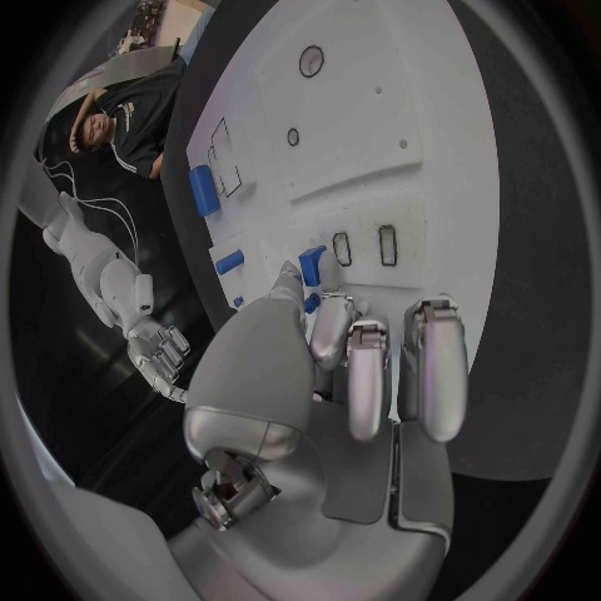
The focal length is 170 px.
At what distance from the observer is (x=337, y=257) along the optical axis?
13.7 centimetres

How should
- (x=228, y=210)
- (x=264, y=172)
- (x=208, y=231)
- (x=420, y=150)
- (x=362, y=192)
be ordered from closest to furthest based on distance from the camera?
(x=420, y=150), (x=362, y=192), (x=264, y=172), (x=228, y=210), (x=208, y=231)

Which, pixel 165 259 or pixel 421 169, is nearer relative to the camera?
pixel 421 169

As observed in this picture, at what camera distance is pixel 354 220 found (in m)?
0.115

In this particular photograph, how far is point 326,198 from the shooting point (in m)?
0.129

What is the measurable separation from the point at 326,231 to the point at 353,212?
0.090 feet

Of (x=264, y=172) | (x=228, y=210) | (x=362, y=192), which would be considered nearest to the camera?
(x=362, y=192)

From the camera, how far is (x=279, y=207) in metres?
0.162

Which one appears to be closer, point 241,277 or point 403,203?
point 403,203

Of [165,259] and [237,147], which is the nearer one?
[237,147]

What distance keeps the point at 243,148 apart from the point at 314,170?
0.094 m

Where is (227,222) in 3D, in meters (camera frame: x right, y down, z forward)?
(-0.114, -0.094, 0.229)

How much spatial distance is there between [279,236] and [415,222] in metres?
0.132

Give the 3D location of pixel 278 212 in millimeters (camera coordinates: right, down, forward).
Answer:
(-26, -73, 165)

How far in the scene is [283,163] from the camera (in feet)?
0.424

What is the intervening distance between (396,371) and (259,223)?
0.648 feet

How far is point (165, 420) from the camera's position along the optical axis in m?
0.669

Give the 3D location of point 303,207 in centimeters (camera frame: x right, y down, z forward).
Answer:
(0.0, -6.8, 14.5)

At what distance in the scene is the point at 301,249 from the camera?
0.158m

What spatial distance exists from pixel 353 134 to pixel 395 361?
157mm

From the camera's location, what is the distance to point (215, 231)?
0.258 m

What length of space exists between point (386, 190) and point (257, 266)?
0.162 m

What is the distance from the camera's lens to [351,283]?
5.88 inches
